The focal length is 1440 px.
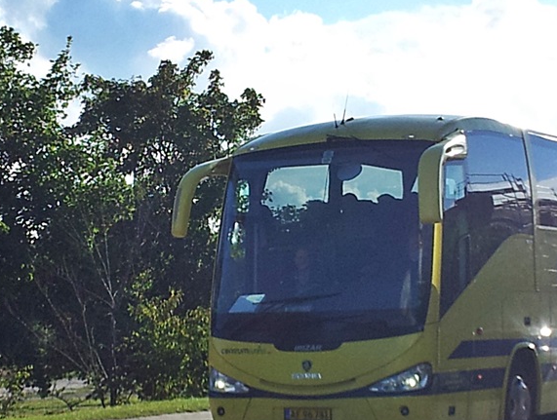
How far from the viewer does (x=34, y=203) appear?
39.6 metres

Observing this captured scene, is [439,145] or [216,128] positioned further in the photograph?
[216,128]

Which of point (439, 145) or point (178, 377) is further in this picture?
point (178, 377)

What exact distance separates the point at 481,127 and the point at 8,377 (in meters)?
14.6

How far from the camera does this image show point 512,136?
16674 millimetres

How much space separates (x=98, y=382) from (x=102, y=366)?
1395 millimetres

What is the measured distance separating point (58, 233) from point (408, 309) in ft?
85.9

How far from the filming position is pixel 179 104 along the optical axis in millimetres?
51814

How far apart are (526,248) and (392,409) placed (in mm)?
3391

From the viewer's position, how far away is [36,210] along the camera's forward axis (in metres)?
39.8

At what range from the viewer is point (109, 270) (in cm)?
3715

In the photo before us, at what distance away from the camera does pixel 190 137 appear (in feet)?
168

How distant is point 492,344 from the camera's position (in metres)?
15.3

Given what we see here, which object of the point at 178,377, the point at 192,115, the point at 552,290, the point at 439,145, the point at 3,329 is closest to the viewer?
the point at 439,145

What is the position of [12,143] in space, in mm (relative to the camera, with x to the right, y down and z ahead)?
(-7492, -1861, 40256)

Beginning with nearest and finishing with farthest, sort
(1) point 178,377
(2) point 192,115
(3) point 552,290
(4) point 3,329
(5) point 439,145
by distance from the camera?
(5) point 439,145 < (3) point 552,290 < (1) point 178,377 < (4) point 3,329 < (2) point 192,115

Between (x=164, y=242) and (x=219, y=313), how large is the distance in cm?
3165

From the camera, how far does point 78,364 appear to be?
33.8m

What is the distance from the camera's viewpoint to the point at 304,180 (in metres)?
15.2

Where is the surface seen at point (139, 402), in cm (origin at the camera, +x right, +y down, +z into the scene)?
(-253, 349, 2620)

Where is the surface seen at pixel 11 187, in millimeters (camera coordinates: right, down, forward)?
(-7434, -619, 39850)

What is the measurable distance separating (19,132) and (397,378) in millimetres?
28107
